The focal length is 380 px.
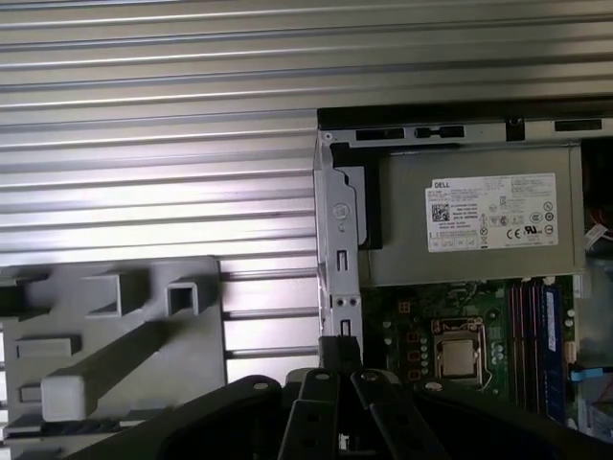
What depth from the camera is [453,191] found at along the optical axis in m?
0.221

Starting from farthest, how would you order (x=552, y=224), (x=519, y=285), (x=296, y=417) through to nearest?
1. (x=519, y=285)
2. (x=552, y=224)
3. (x=296, y=417)

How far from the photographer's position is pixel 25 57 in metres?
0.374

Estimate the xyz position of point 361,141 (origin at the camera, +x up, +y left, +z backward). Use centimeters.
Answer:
(5.1, -3.0, -21.0)

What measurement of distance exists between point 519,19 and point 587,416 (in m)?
0.403

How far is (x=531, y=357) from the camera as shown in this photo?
1.182 feet

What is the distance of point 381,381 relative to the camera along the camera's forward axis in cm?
11.3

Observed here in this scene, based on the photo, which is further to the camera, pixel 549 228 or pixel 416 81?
pixel 416 81

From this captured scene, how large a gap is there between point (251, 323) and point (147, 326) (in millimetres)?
99

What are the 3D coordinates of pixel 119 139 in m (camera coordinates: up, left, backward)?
(0.094, 0.187, -0.375)

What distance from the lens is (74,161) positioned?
376mm

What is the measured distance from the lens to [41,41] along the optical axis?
1.223 ft

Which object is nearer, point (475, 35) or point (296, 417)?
point (296, 417)

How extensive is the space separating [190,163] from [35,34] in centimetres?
20.0

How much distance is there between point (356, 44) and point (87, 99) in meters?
0.272

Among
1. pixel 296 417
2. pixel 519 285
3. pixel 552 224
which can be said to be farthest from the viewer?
pixel 519 285

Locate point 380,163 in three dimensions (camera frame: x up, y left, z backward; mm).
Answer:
(41, -43, -220)

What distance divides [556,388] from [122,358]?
15.04 inches

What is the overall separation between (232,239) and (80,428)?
234 millimetres

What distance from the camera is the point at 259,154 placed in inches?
14.71

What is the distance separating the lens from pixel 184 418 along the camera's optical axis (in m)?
0.093

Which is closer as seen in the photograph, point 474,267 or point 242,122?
point 474,267

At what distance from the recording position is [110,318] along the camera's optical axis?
372mm
